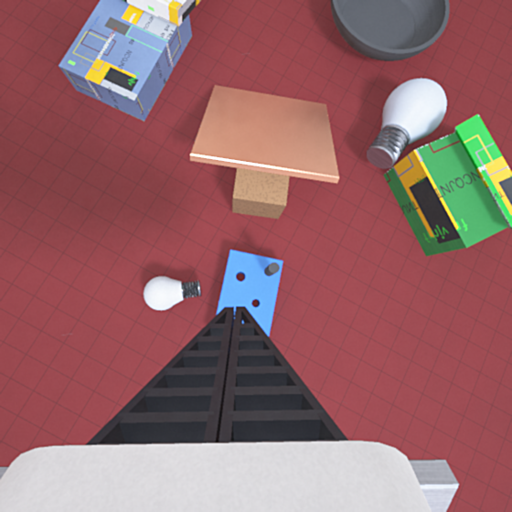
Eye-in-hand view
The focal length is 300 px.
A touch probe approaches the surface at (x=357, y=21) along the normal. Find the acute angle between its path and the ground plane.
Approximately 90 deg.
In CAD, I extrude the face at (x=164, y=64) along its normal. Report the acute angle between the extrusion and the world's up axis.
Approximately 90 deg.
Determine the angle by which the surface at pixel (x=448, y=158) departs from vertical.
Approximately 90 deg.
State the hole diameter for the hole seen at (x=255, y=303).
Approximately 0.7 centimeters.
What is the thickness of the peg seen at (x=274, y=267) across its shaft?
Approximately 0.8 centimeters.
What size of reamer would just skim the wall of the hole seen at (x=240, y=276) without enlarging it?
Approximately 0.8 centimeters.
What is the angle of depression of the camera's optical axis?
Approximately 81 deg.
